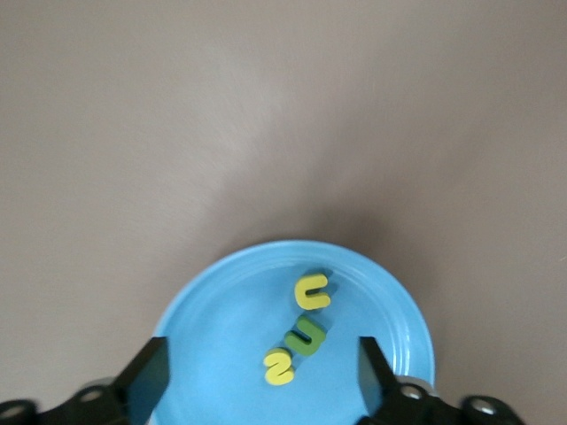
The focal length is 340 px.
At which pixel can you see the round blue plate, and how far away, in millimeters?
(221, 309), 240 millimeters

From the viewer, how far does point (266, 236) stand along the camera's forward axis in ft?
0.81

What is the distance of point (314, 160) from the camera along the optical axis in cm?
24.5

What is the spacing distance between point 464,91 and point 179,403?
305mm

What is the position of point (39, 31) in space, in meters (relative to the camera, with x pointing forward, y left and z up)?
(0.224, 0.162, 0.121)

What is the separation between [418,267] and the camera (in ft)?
0.85

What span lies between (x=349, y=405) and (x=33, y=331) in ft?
0.77

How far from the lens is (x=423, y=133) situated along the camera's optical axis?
0.25m

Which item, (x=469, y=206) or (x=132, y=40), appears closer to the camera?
(x=132, y=40)

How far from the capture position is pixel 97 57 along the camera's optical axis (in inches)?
8.97

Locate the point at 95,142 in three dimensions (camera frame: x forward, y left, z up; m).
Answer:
(0.233, 0.130, 0.051)

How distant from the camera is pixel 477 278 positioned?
0.26 metres

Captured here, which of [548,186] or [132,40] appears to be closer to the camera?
[132,40]

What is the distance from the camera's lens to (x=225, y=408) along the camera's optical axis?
0.25 metres

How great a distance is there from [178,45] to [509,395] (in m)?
0.36

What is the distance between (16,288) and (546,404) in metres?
0.41

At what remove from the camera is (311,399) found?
25.3 cm
